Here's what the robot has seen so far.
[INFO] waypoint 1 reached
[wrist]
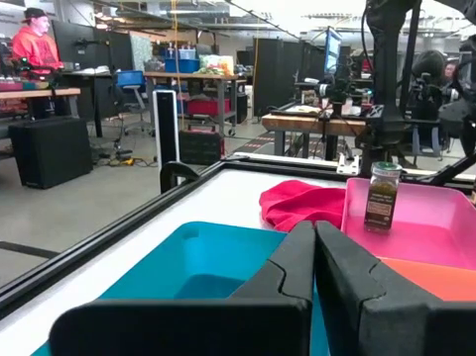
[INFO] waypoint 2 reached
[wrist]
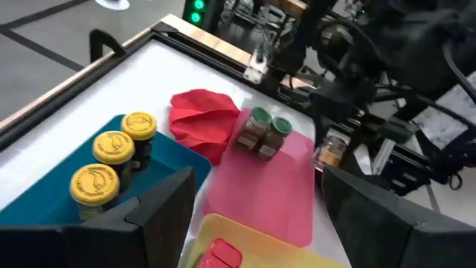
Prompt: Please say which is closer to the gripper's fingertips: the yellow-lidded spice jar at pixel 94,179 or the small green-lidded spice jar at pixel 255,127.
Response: yellow-lidded spice jar

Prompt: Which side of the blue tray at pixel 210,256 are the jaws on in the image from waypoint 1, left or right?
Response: right

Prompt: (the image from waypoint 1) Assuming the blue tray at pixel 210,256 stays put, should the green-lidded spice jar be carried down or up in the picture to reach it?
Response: down

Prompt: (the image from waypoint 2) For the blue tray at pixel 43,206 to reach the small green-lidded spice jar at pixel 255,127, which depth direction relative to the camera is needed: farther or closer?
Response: farther

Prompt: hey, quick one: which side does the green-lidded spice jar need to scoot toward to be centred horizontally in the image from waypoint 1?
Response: left

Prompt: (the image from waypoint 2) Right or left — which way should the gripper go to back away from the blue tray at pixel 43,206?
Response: right

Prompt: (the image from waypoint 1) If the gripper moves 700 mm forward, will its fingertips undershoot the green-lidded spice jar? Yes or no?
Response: No.

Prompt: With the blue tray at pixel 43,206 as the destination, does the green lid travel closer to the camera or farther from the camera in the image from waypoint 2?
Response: closer

